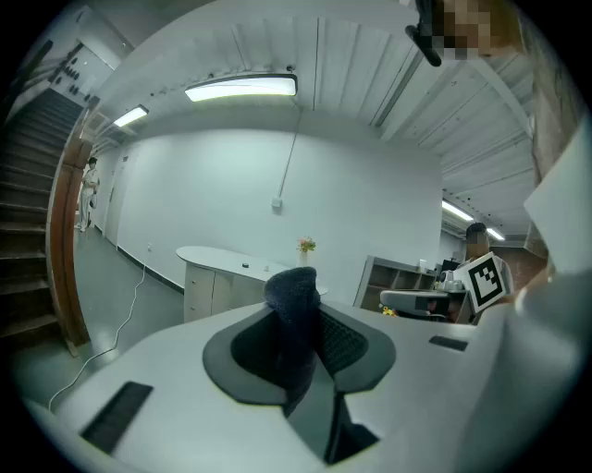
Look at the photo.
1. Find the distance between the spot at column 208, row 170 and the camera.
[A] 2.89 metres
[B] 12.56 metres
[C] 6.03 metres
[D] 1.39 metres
[D]
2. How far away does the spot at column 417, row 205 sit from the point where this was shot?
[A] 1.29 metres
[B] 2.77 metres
[A]
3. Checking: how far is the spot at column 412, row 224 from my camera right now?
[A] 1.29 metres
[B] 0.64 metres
[A]
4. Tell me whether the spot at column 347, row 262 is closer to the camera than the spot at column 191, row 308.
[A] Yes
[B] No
[B]
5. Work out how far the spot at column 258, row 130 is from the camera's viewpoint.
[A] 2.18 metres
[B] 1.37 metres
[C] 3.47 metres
[B]
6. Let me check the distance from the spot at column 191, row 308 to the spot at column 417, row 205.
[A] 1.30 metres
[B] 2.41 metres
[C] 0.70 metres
[B]
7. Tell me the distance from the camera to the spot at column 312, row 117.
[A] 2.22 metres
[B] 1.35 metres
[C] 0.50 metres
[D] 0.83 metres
[B]
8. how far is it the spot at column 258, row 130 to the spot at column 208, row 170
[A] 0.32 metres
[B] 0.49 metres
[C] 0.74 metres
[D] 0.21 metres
[C]
